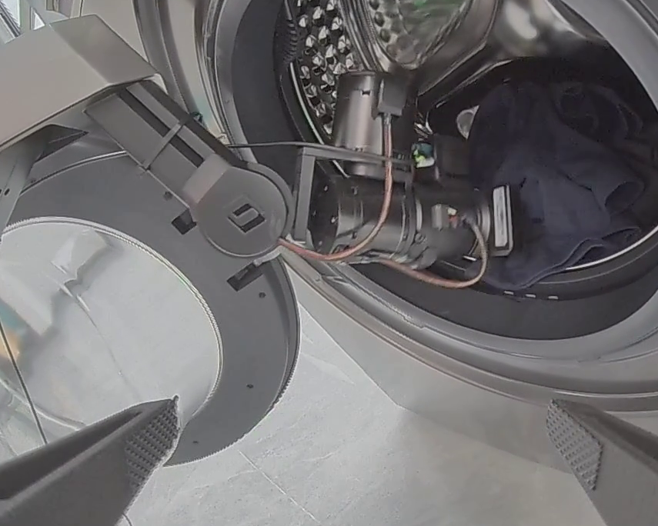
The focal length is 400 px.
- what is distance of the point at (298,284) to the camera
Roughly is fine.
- 18 inches
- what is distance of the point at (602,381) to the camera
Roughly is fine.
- 10 inches
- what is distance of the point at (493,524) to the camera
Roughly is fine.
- 18 inches
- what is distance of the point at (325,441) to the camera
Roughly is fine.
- 29 inches
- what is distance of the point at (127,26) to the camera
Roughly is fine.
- 10 inches
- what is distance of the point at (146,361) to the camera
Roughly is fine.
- 16 inches
